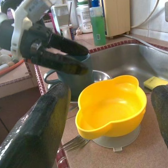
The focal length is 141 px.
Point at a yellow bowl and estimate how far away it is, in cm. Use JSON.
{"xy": [112, 109], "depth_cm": 26.3}
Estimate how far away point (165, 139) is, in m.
0.081
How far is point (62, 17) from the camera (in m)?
0.973
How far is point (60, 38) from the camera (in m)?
0.267
